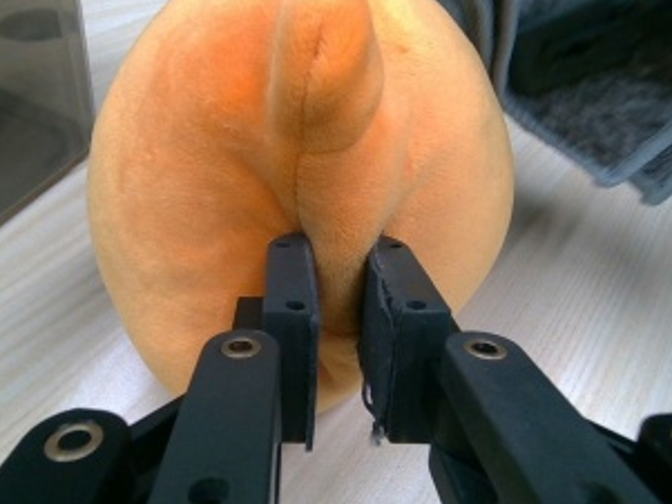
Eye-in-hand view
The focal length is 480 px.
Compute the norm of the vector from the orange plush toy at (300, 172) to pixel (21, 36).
approx 0.148 m

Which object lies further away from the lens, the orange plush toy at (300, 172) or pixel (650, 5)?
Pixel (650, 5).

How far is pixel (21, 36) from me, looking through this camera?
That's 0.166 m.

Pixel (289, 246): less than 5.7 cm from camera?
no

